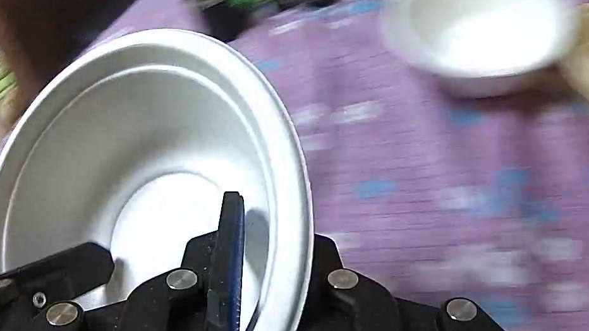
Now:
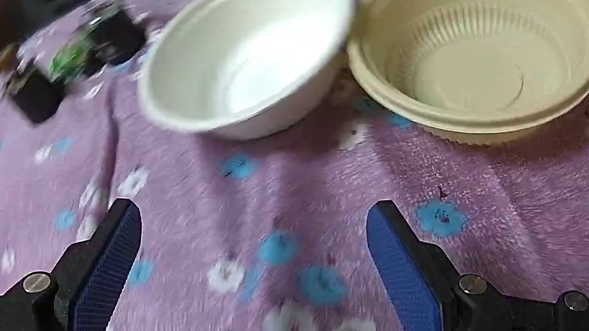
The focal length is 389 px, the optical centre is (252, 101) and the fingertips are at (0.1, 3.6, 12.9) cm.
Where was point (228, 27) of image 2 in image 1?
[452, 4]
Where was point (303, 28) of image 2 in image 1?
[522, 22]
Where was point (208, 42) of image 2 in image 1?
[435, 11]
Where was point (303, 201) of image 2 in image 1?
[526, 150]
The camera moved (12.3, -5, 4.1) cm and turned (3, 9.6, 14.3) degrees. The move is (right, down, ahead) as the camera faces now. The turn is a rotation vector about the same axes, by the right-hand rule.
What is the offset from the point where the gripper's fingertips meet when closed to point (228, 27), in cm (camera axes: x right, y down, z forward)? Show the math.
Match in image 1: (452, 4)
Lens distortion: too large to triangulate
Depth by eye ≈ 30.2 cm
Right of the camera = (x - centre x) * depth / focal length = (228 - 252) * 30.2 / 389 = -1.9 cm
Down from the camera = (y - centre y) * depth / focal length = (27 - 101) * 30.2 / 389 = -5.7 cm
From the fingertips = (right, down, depth) - fingertips = (-1.9, -5.7, 30.2) - (0.1, 3.6, 12.9) = (-2.0, -9.3, 17.3) cm
Is that point where the fingertips would close? no
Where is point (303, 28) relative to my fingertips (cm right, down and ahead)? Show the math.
Match in image 1: (522, 22)
Lens distortion: too large to triangulate
Depth by eye ≈ 28.0 cm
Right of the camera ≈ 3.8 cm
Down from the camera ≈ -5.4 cm
From the fingertips = (right, down, depth) - fingertips = (3.8, -5.4, 28.0) - (0.1, 3.6, 12.9) = (3.7, -9.0, 15.1) cm
Is that point where the fingertips would close? no
